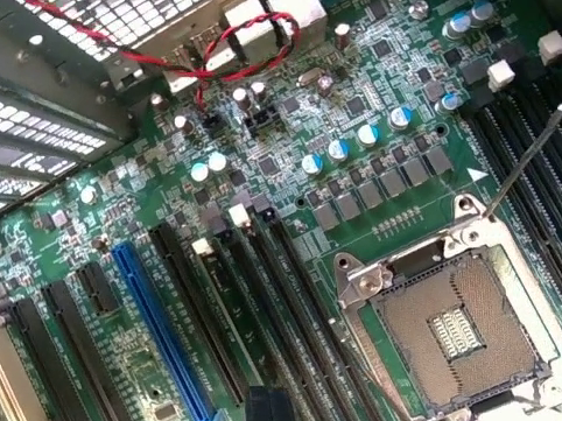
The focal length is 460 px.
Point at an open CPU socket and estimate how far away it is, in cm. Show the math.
Position in the image: (458, 327)
Edges: (376, 383), (548, 301)
Apparent size = √((548 − 376)² + (383 − 301)²) = 191 px
Real size ≈ 7.9 cm
Depth = focal length × real size ÷ apparent size = 460 × 7.9 ÷ 191 = 19.0 cm
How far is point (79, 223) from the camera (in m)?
0.226
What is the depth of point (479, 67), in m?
0.188
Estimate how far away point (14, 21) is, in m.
0.137
